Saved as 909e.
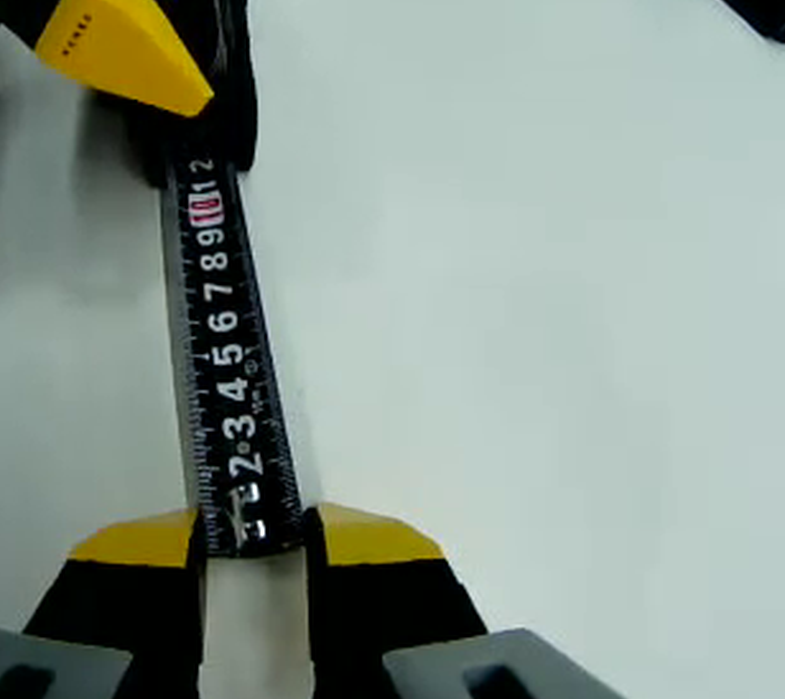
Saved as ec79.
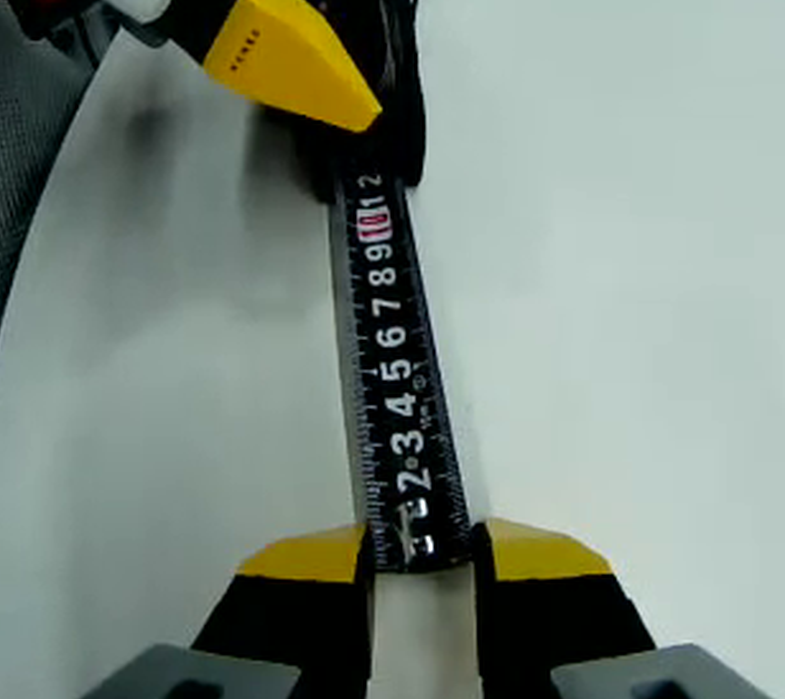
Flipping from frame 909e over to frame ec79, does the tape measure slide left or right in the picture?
right
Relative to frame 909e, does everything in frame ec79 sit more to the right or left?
right
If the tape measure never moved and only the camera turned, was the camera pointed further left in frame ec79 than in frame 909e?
yes
